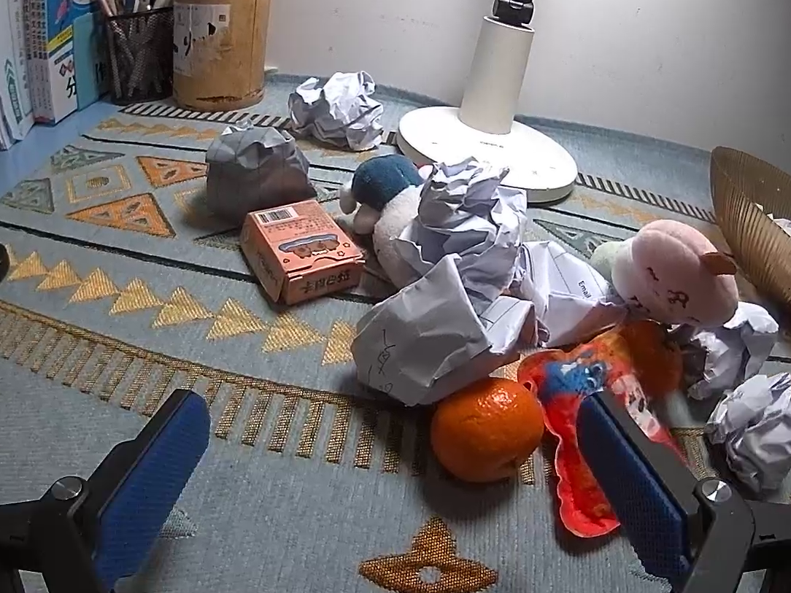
1. Which vertical edge of the picture, left or right, is furthest from the pink plush toy?
left
2. To slip past the pen holder at x=221, y=26 without contact, should the gripper travel along the left or right part of the frame?
right
3. In a horizontally flipped print of this photo, which half, right or left, should you tell a friend to check for the pink plush toy?
left
